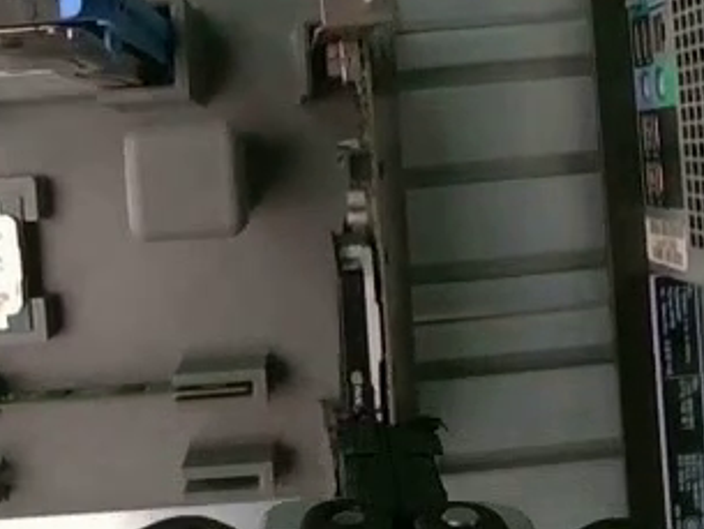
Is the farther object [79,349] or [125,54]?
[79,349]

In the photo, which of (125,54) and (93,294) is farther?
(93,294)

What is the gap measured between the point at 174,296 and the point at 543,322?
15.0 cm

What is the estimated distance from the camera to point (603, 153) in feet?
1.166

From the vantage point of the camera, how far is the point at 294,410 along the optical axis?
37.1 cm

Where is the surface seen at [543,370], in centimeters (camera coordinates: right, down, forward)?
(7.8, 4.3, 37.9)

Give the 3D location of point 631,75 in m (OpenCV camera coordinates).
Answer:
(0.108, -0.074, 0.349)

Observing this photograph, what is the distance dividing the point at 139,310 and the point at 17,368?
54 millimetres

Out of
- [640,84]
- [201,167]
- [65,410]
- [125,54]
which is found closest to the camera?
[201,167]

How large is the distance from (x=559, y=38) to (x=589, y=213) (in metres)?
0.072

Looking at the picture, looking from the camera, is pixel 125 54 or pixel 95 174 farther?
pixel 95 174

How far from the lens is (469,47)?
363 mm

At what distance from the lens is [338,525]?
0.108 m

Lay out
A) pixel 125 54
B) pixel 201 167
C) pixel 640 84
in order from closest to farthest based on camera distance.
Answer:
pixel 201 167
pixel 125 54
pixel 640 84

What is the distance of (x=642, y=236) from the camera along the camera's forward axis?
35.8cm

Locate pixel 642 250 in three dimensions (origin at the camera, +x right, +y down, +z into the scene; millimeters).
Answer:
(114, -6, 359)

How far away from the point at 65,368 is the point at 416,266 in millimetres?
146

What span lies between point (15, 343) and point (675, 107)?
0.853 feet

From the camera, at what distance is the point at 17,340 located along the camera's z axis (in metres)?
0.351

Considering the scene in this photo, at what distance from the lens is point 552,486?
384 millimetres

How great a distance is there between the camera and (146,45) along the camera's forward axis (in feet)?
0.909

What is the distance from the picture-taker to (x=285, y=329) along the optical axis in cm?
36.9

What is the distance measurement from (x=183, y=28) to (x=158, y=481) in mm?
180
